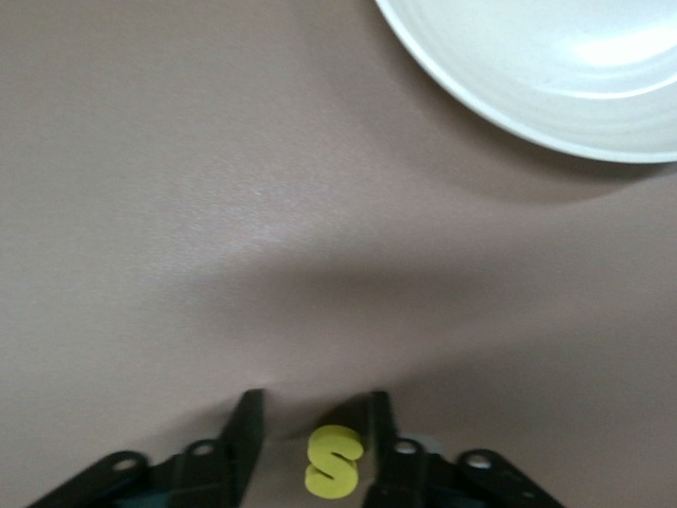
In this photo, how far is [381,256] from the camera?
0.159 meters

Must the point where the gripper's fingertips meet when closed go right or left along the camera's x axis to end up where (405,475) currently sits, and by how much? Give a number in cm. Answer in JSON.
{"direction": "right", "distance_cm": 2.6}

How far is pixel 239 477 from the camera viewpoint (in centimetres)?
13.2

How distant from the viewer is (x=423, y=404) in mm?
160

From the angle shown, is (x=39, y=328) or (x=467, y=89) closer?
(x=467, y=89)

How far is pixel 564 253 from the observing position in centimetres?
16.1

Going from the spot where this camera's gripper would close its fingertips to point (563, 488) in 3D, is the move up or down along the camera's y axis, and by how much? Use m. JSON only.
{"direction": "down", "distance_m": 0.030}

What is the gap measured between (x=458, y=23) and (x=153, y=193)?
0.430 feet

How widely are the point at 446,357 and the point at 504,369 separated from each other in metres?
0.024

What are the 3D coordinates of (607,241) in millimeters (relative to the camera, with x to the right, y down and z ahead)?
(106, -7, 162)

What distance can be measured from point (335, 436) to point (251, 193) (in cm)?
9.7

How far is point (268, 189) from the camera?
157 millimetres

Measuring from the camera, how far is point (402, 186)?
15.9 cm

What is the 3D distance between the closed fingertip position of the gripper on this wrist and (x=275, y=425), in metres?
0.017

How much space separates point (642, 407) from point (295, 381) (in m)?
0.139

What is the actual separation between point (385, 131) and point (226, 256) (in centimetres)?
7.8

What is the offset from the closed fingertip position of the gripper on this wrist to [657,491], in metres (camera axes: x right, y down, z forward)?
(0.137, 0.031, 0.000)

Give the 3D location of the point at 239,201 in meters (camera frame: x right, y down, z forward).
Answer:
(-0.039, -0.022, 0.156)

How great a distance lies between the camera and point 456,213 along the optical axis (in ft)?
0.523

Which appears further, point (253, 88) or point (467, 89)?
point (253, 88)

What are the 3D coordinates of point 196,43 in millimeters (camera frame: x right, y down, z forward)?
(-55, -82, 155)

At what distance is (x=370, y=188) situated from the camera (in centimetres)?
15.8

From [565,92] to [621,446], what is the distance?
141 mm

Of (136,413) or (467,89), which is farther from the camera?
(136,413)

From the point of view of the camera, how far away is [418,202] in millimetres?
159
